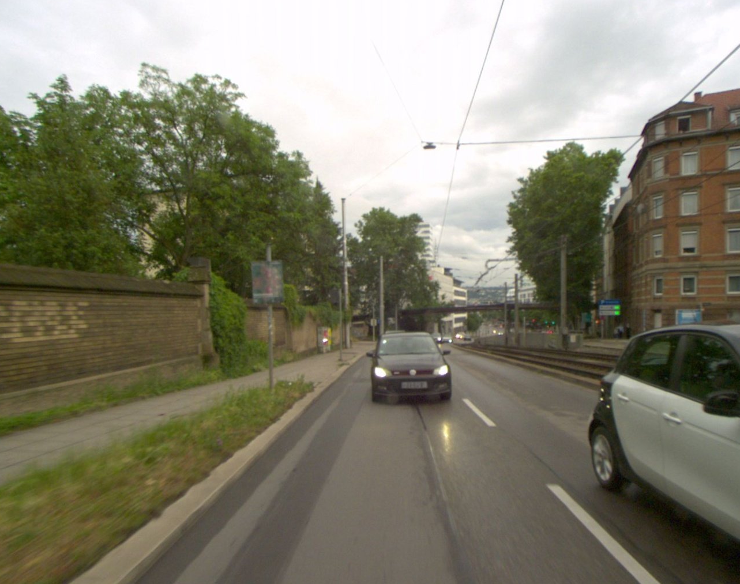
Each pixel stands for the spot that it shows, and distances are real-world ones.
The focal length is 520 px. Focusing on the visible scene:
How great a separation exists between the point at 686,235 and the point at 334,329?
104 feet

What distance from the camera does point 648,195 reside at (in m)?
46.8

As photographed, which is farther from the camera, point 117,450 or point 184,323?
point 184,323

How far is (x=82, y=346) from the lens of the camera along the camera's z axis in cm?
940

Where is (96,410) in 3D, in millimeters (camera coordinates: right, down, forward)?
(-4734, 2082, 9208)

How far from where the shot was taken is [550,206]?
5877 cm

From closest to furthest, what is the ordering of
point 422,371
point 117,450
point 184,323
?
1. point 117,450
2. point 422,371
3. point 184,323

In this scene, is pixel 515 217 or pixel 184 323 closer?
pixel 184 323

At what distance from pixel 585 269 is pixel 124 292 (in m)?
55.8

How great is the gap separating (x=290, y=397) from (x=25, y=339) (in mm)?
4643

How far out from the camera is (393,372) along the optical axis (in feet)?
33.7

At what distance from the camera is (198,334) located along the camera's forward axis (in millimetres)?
14029

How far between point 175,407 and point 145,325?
2.23 metres

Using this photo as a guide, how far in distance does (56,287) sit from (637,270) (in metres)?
54.8

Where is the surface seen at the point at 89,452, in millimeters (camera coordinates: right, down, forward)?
(-3516, 2044, 6630)

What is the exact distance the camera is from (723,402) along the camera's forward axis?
377 cm

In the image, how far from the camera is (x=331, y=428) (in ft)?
28.4

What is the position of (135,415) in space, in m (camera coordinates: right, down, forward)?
(-4.08, 2.19, 9.22)

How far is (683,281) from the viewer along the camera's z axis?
4345 centimetres

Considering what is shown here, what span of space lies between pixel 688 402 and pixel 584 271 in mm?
57748

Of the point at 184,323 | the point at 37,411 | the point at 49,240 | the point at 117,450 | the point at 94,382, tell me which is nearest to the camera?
the point at 117,450

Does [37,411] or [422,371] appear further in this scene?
[422,371]

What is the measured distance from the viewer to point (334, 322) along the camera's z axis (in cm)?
3212
